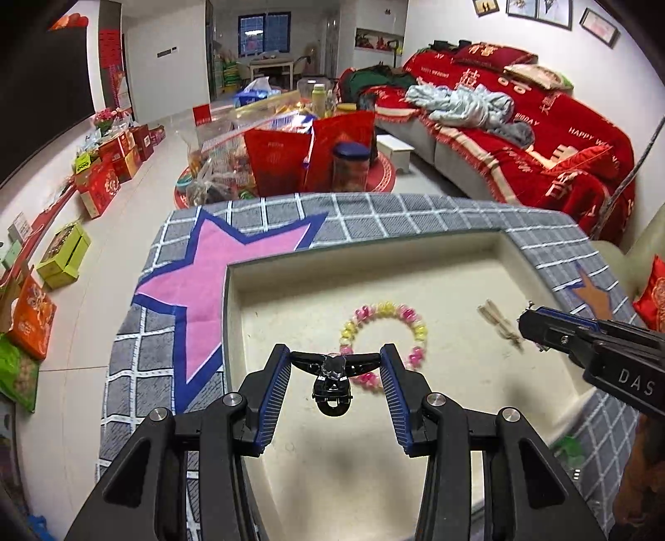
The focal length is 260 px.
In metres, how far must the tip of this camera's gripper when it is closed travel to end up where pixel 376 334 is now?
0.07

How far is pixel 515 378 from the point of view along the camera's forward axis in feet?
0.54

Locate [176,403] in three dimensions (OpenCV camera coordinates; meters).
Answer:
(-0.116, 0.086, 0.146)

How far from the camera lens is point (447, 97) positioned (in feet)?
3.57

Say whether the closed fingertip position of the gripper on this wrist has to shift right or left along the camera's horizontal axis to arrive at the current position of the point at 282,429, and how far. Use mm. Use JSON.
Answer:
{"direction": "left", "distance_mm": 34}

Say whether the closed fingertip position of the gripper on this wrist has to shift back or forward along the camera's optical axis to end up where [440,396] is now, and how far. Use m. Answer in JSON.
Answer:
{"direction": "back", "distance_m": 0.056}

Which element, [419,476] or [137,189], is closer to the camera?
[419,476]

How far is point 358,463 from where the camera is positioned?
0.13 metres

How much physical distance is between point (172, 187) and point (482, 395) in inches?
75.91

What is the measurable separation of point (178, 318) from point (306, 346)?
11.6cm

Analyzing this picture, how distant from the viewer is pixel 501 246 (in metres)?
0.25

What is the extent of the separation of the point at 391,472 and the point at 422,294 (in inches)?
5.81

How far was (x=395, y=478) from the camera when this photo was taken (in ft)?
0.41

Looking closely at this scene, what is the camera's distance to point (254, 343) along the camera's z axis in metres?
0.18

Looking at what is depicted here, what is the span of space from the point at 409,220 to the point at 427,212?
0.112 feet

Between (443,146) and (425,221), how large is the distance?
1234mm

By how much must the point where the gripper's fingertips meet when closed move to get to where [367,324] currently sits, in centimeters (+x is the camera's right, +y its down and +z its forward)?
(2.5, -0.4, 6.5)

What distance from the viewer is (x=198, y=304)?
0.20m

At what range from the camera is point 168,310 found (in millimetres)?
195

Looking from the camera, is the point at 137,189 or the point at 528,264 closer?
the point at 528,264

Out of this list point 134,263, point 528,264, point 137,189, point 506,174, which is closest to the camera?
point 528,264

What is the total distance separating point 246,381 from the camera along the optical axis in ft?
0.28

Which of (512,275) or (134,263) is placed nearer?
(512,275)

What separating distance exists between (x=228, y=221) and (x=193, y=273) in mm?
83

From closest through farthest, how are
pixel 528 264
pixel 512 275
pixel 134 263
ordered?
pixel 528 264, pixel 512 275, pixel 134 263

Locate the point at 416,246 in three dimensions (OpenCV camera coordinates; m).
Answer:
(0.074, -0.035, 0.226)

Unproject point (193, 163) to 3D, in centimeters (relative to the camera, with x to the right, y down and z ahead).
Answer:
(-40.9, -35.0, 59.9)
